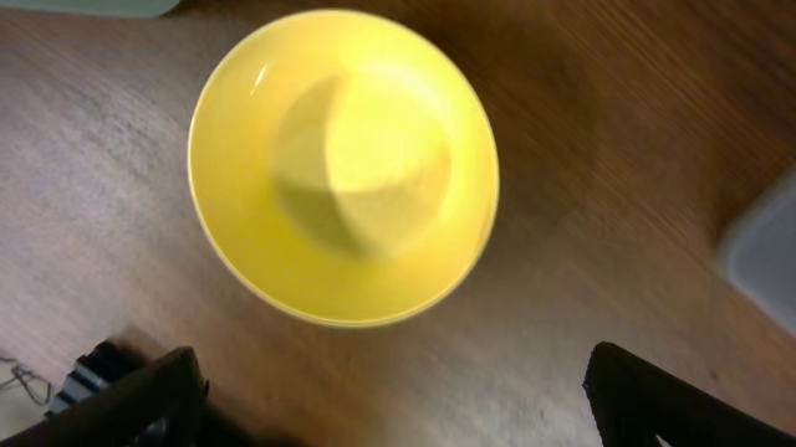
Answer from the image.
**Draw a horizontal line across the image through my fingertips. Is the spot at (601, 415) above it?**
No.

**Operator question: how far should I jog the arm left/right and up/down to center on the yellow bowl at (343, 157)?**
In the plane perpendicular to the gripper's axis, the tool must move to align with the yellow bowl by 0.026 m to the left and 0.016 m up.

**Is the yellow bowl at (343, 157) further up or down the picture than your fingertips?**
In the picture, the yellow bowl at (343, 157) appears further up.

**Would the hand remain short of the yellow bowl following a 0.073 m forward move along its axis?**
Yes.

